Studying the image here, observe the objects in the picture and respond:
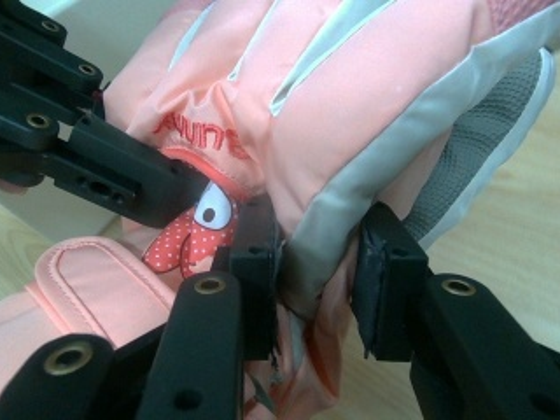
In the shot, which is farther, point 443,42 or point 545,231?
point 545,231

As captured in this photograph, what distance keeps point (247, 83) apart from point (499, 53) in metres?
0.051

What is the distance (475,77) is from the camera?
7.2 cm

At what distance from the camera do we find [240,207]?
3.61 inches

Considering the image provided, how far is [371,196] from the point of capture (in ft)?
0.278

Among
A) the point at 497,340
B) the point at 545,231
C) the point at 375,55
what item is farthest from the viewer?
the point at 545,231

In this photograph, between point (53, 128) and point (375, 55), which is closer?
point (375, 55)

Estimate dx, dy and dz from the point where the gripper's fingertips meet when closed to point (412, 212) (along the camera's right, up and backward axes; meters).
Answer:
(0.036, 0.006, -0.012)

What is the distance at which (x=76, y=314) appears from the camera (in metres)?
0.076

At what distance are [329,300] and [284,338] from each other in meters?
0.014

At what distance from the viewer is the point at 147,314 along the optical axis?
0.253ft

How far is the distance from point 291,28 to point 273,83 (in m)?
0.013

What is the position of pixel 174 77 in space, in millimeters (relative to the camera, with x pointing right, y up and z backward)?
(-26, 32, -91)

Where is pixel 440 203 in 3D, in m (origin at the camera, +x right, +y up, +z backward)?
(0.051, 0.002, -0.122)

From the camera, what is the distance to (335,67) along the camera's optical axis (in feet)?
0.254

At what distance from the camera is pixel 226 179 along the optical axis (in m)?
0.093

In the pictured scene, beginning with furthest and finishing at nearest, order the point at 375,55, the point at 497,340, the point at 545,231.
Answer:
the point at 545,231 → the point at 375,55 → the point at 497,340

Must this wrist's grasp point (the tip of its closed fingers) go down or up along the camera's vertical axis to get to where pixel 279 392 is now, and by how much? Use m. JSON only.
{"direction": "down", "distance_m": 0.037}

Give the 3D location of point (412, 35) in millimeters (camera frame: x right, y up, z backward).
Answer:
(25, 33, -73)

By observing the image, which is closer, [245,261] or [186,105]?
[245,261]

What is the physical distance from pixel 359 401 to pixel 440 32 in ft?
0.622

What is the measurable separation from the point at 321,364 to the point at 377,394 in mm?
127

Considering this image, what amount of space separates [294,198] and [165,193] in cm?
3.3

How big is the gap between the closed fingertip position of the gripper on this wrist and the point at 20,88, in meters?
0.101

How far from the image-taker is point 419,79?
0.235 feet

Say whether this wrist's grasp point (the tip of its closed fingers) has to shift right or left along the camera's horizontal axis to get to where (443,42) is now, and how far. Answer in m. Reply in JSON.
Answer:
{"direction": "right", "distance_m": 0.023}

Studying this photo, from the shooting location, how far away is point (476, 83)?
73 millimetres
